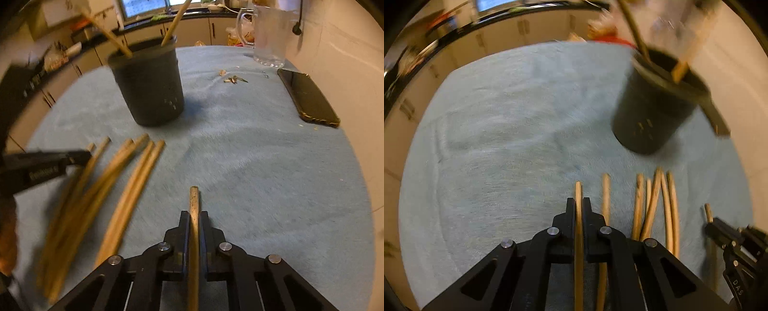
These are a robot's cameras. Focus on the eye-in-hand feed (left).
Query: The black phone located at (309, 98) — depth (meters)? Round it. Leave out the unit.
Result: 0.20
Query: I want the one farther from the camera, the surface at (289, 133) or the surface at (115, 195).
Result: surface at (289, 133)
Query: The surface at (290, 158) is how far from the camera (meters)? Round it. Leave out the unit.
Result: 0.15
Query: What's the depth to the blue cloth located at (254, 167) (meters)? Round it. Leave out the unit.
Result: 0.15
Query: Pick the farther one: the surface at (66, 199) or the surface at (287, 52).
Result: surface at (287, 52)
